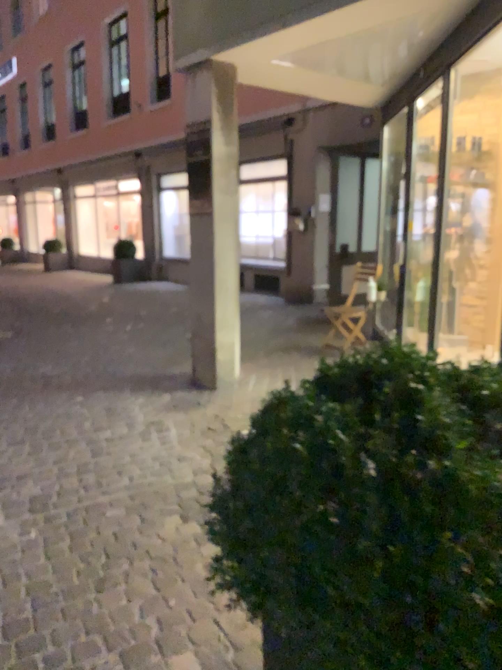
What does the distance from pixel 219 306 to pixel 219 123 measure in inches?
52.4

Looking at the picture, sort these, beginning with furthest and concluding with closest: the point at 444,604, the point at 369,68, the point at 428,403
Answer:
the point at 369,68
the point at 428,403
the point at 444,604

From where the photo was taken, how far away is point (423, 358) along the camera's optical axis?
124 centimetres

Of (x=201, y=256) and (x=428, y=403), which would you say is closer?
(x=428, y=403)

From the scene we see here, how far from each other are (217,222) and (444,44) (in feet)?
6.19

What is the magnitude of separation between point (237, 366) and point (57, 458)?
1852mm

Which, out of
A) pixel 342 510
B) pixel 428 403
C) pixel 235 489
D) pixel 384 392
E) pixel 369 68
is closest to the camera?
pixel 342 510

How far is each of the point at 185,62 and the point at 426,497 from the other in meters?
4.06

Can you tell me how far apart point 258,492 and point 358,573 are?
287 millimetres

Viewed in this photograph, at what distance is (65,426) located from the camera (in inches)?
144

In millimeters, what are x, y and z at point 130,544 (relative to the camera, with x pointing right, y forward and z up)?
(-485, 2295, -880)

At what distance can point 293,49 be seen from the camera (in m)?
3.71

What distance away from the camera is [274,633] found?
1.03 meters

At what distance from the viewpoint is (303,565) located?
96 cm

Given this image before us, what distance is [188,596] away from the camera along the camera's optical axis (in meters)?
1.95

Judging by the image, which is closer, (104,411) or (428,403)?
(428,403)

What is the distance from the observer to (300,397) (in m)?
1.21

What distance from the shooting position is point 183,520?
245 centimetres

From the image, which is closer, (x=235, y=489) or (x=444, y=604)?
(x=444, y=604)

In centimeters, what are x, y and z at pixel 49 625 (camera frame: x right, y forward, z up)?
(-66, 186, -98)

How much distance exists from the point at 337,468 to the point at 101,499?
194 cm

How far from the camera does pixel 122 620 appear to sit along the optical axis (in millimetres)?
1863

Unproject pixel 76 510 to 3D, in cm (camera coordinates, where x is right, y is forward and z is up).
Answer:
(-80, 259, -84)
